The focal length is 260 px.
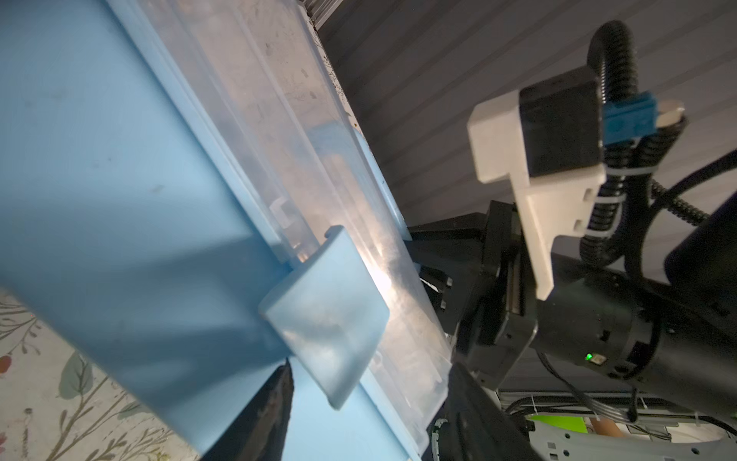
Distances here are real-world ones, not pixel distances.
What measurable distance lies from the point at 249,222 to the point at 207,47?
0.06 meters

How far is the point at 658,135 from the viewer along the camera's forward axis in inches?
3.96

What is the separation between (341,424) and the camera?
127 millimetres

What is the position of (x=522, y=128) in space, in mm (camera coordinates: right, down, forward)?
(61, -38, 103)

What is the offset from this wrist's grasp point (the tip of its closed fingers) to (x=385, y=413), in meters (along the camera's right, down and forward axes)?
(0.010, 0.039, 0.043)

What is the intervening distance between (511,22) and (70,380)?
2.147 ft

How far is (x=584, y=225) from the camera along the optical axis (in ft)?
0.41

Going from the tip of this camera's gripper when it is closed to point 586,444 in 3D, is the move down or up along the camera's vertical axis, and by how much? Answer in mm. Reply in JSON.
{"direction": "down", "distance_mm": 188}

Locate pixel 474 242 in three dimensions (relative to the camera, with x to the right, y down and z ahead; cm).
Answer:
(6.3, 0.7, 15.6)

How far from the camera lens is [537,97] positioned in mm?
99

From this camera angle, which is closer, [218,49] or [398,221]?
[218,49]

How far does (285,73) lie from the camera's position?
0.11m

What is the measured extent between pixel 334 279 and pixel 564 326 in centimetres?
12.7

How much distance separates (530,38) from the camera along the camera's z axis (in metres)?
0.43

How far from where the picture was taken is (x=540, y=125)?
0.10 m

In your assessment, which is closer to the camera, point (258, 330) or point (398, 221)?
point (258, 330)

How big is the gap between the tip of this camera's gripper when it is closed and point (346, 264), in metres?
0.04

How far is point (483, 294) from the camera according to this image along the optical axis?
0.15 m

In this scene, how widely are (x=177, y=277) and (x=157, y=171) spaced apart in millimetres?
32

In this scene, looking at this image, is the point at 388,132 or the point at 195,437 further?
the point at 388,132

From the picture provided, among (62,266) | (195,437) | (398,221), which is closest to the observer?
(62,266)

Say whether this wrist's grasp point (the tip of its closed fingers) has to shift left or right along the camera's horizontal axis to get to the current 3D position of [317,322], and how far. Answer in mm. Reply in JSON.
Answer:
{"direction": "left", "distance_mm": 18}

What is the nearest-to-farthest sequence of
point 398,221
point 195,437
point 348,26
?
point 195,437 → point 398,221 → point 348,26

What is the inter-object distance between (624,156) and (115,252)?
19.1 centimetres

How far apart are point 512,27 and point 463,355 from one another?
0.52 meters

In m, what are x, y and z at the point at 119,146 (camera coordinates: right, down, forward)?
(-0.073, -0.023, 0.076)

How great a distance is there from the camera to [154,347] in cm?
8.5
